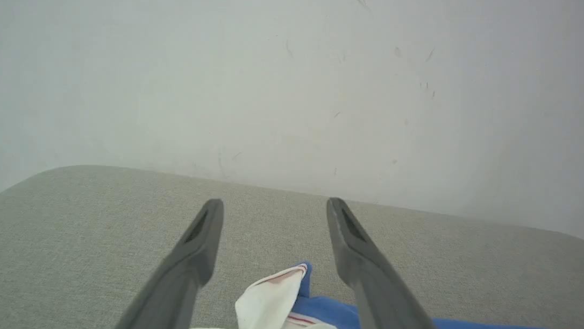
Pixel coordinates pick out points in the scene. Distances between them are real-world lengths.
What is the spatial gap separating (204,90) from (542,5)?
65.1 cm

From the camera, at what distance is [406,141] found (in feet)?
1.912

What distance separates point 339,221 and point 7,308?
0.295 meters

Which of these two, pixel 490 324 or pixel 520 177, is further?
pixel 520 177

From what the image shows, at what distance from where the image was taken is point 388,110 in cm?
55.4

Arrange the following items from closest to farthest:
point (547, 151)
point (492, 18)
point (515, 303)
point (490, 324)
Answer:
point (490, 324)
point (515, 303)
point (492, 18)
point (547, 151)

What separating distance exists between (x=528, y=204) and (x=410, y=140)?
0.370m

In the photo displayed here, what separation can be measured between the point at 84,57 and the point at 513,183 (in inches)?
38.64

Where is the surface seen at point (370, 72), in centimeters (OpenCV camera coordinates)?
(15.1, -17.7, 52.3)

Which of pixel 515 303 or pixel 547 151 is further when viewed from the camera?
pixel 547 151

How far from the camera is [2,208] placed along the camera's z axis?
12.49 inches

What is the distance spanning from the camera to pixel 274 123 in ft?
1.868

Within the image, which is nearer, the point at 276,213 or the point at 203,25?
the point at 276,213

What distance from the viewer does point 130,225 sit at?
0.316 meters

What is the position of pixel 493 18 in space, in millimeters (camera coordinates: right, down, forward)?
(364, -264, 478)

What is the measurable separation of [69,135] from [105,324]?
21.98 inches

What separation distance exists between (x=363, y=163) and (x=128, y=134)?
531 mm

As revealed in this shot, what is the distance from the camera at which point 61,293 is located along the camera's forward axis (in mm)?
222

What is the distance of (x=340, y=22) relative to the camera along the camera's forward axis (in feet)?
1.590

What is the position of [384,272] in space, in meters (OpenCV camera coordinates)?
(0.024, 0.029, 0.070)

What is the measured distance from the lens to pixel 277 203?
42.3cm

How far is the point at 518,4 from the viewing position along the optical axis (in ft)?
1.532

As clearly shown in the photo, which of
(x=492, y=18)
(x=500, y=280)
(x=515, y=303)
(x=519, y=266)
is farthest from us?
(x=492, y=18)
